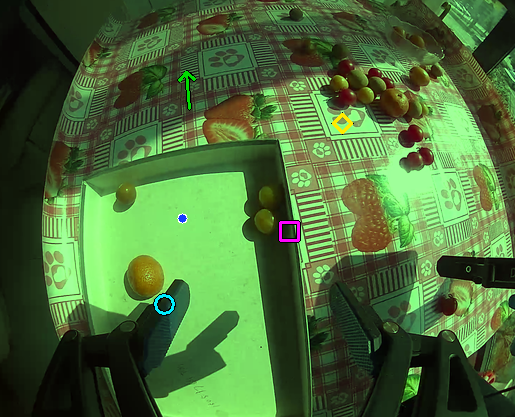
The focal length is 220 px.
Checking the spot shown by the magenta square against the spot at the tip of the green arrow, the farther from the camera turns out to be the spot at the tip of the green arrow.
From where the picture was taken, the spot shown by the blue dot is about 202 mm away.
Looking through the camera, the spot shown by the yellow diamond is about 226 mm away.
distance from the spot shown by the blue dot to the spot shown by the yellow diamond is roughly 203 mm
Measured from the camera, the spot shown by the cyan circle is 87 mm away.
